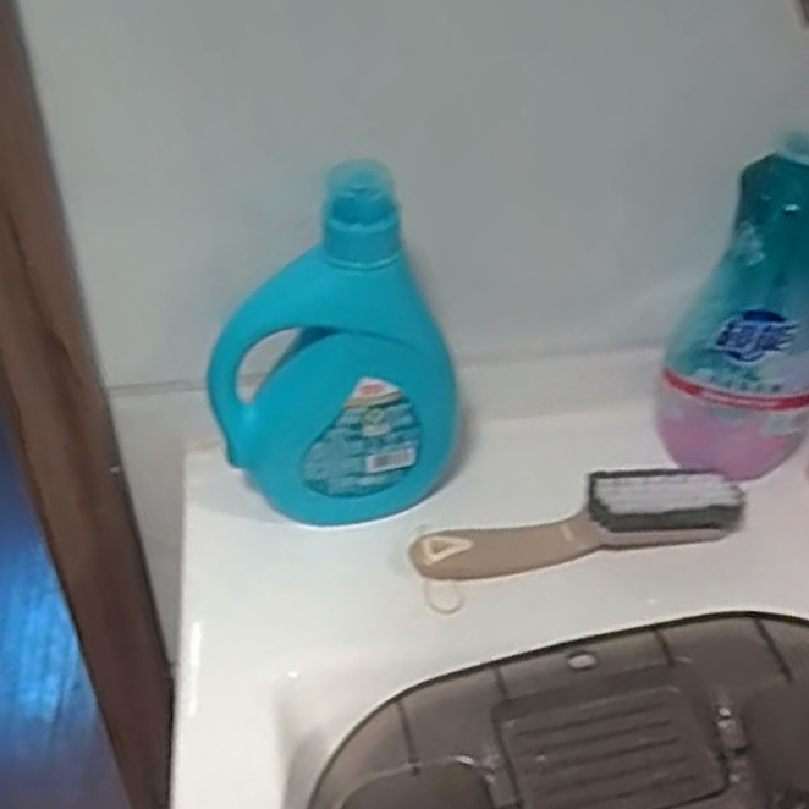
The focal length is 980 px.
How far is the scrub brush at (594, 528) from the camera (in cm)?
62.4
